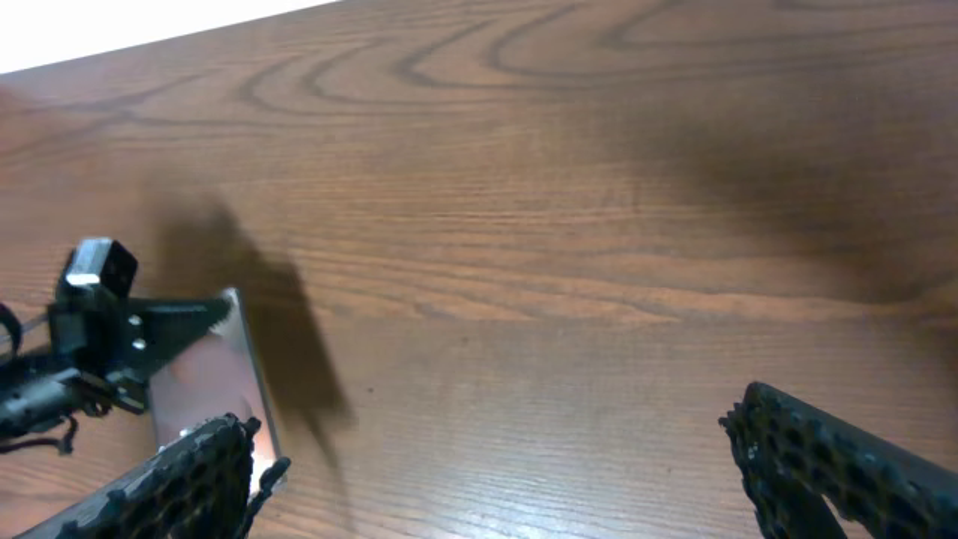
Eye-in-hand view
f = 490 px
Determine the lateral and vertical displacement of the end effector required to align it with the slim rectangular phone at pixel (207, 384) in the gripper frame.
left by 0.247 m, down by 0.210 m
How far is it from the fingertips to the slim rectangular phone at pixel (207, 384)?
0.431 m
